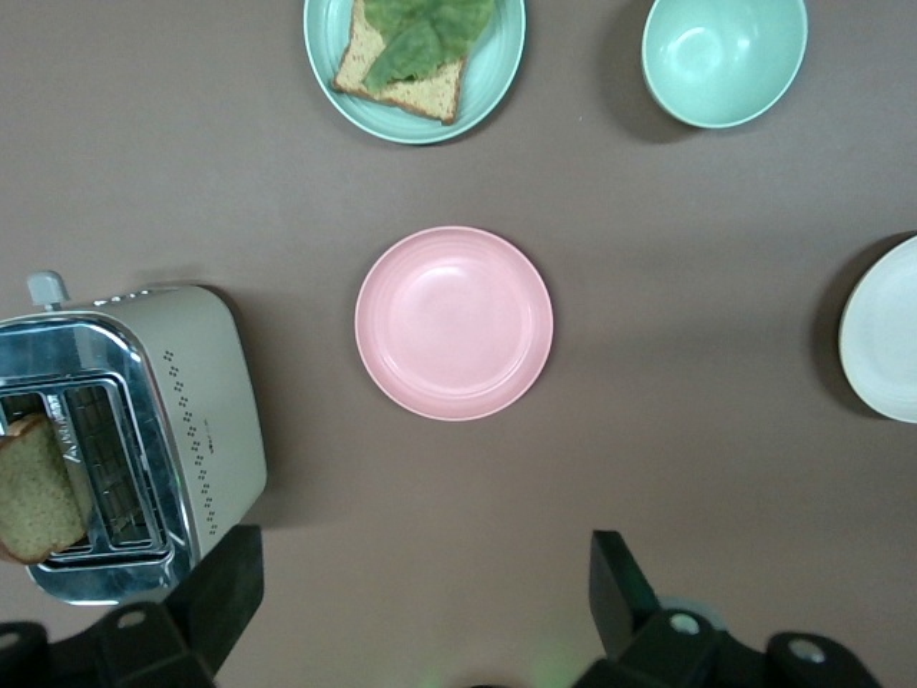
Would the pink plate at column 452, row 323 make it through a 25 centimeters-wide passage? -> Yes.
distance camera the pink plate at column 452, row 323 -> Approximately 57.7 centimeters.
